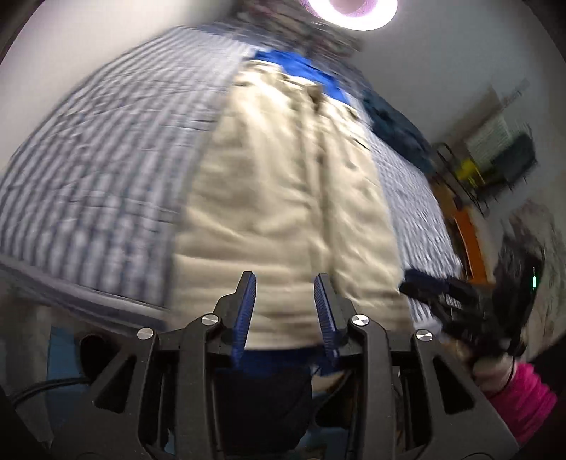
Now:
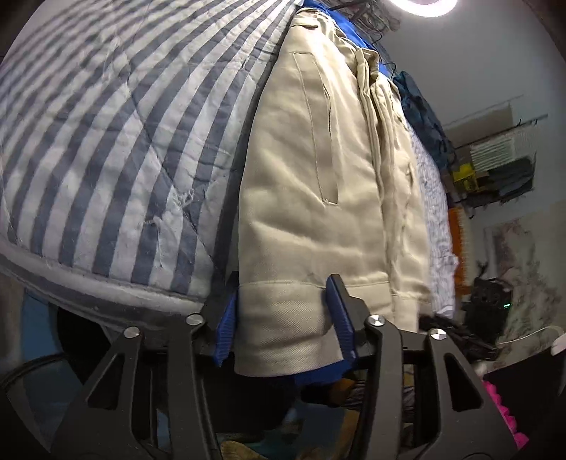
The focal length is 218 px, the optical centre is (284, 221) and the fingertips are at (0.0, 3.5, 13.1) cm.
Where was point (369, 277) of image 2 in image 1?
[293, 288]
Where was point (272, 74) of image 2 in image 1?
[206, 143]
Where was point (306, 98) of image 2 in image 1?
[227, 157]
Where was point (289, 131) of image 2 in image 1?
[211, 187]
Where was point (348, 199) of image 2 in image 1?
[267, 227]
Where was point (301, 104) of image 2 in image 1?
[221, 163]
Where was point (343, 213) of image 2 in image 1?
[259, 238]
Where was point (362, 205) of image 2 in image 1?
[287, 229]
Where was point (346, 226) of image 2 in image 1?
[261, 248]
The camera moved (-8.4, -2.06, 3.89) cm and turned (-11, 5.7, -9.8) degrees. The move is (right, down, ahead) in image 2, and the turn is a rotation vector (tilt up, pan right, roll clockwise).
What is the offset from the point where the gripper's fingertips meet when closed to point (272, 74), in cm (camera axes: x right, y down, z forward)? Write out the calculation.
Match in image 1: (206, 143)
Lens distortion: too large to triangulate
Depth by eye ≈ 16.2 cm
Right of the camera ≈ -1.0 cm
Down from the camera ≈ -13.1 cm
Offset = (right, down, depth) - fingertips = (-1.0, -13.1, 16.2) - (0.0, 3.5, 13.1) = (-1.0, -16.6, 3.1) cm
If I closed now, would that point be between the fingertips? no
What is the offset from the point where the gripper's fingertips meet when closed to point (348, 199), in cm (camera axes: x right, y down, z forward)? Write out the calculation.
Match in image 1: (267, 227)
Lens distortion: small
With the camera's turn undone = (267, 227) rotated by (11, -5.7, 9.8) degrees = (247, 180)
Shift in x = 247 - 348 = -101 px
Pixels from centre = 247 - 284 = -37 px
Depth = (focal length * move right - pixels from centre * move ahead) / shift = (218 * (-8.4) - (-37) * 3.89) / (-101) = (-1831.2 - (-143.93)) / (-101) = -1687.27 / (-101) = 16.7 cm
Right of the camera ≈ 5.1 cm
Down from the camera ≈ -1.8 cm
Offset = (right, down, depth) - fingertips = (5.1, -1.8, 16.7) - (0.0, 3.5, 13.1) = (5.1, -5.3, 3.6) cm
If I closed now, would that point be between the fingertips? no
